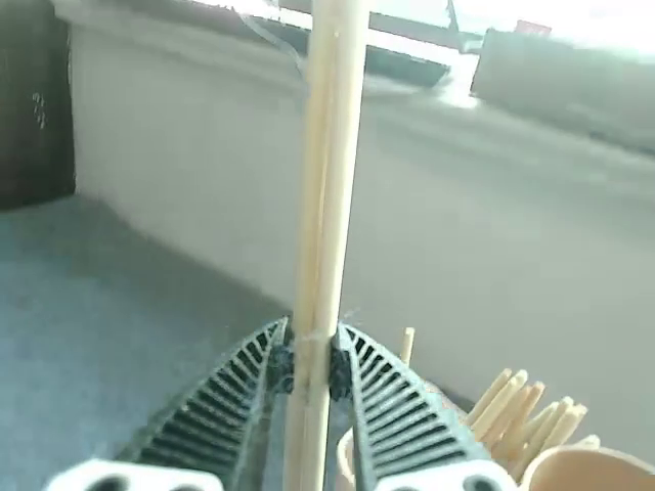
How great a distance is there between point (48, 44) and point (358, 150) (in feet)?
1.489

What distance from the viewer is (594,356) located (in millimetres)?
403

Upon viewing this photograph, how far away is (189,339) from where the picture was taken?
48.6 centimetres

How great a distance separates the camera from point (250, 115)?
0.517m

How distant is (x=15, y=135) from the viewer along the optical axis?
615 mm

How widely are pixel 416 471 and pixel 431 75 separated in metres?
0.341

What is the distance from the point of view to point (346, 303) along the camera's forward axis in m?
0.528

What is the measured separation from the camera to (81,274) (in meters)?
0.550

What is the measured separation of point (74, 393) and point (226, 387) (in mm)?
373

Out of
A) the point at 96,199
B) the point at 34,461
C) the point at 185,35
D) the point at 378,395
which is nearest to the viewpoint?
the point at 378,395

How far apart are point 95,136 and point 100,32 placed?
0.147 m

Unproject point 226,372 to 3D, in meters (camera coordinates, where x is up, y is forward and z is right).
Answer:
(-0.028, 0.103, -0.025)

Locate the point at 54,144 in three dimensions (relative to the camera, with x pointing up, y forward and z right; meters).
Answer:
(0.145, 0.662, -0.407)

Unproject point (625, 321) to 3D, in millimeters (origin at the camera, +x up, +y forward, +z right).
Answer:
(-62, 382, 237)

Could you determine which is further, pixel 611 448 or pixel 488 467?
pixel 611 448

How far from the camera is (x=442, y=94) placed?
1.194 ft

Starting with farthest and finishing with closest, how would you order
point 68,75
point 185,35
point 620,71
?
1. point 68,75
2. point 185,35
3. point 620,71

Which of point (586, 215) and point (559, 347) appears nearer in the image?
point (586, 215)

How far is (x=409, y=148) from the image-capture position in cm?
43.1

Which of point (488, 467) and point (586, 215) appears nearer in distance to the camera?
point (488, 467)

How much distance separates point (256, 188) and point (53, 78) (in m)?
0.335

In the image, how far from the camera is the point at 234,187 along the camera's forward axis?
56.4cm

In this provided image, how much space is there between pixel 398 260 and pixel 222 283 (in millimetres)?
241
